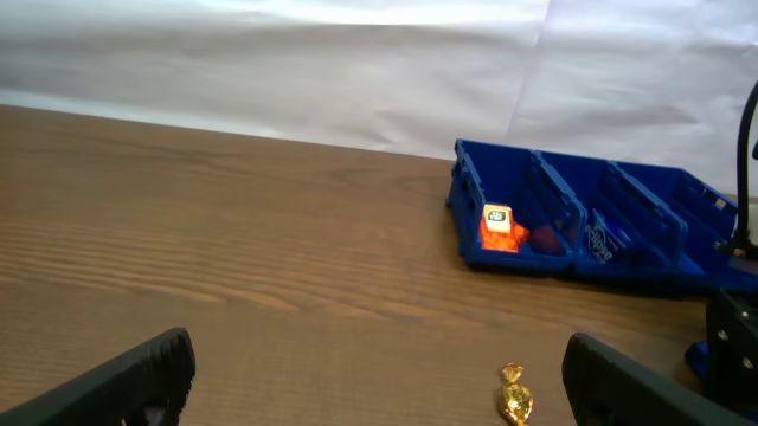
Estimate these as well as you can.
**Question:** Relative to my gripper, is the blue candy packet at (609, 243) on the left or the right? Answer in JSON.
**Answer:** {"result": "right"}

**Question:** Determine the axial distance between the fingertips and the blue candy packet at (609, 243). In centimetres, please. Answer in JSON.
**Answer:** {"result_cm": 30.3}

